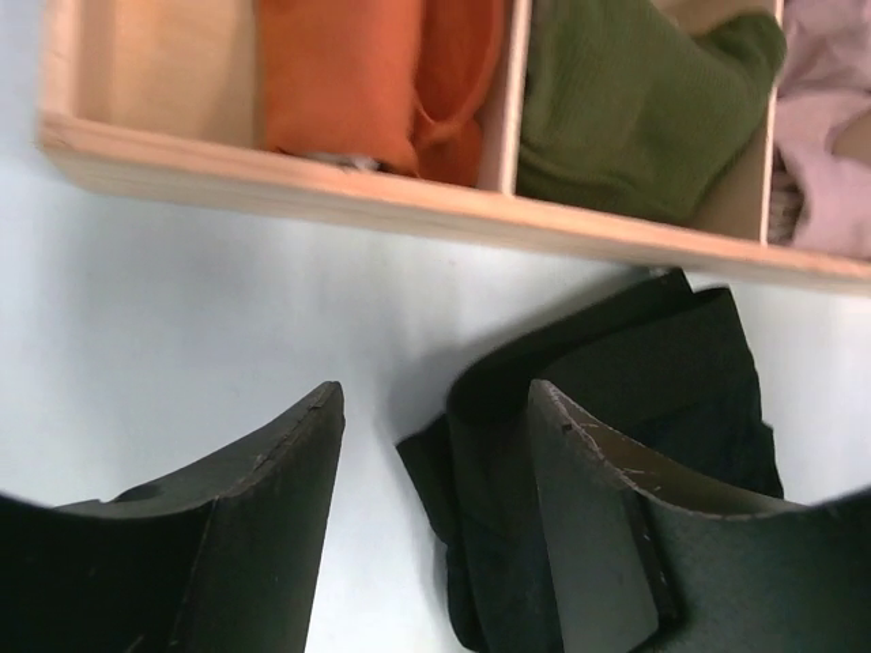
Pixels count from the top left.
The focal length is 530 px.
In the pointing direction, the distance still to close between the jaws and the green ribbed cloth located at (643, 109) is 0.08 m.
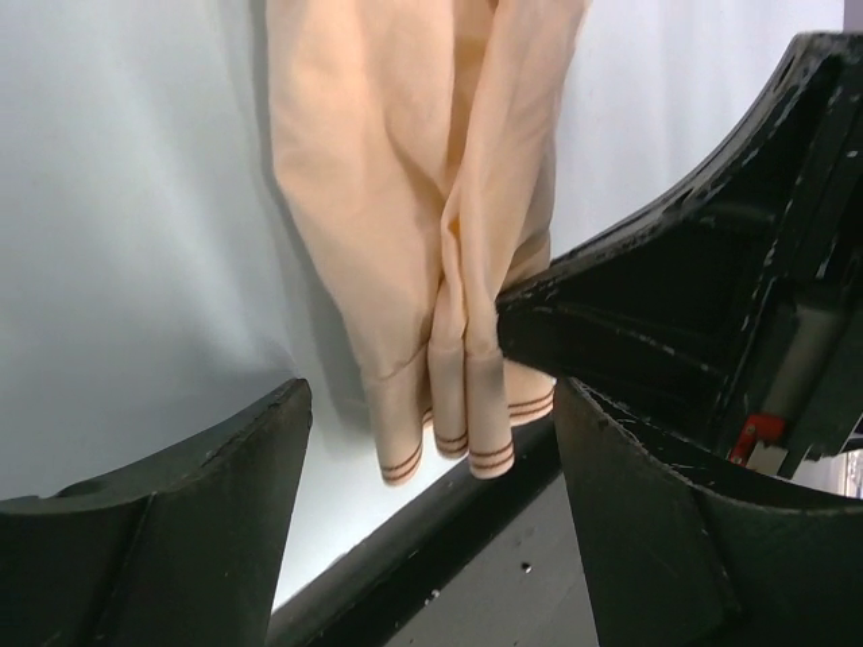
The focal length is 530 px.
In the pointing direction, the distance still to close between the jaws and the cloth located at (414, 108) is 0.05 m.
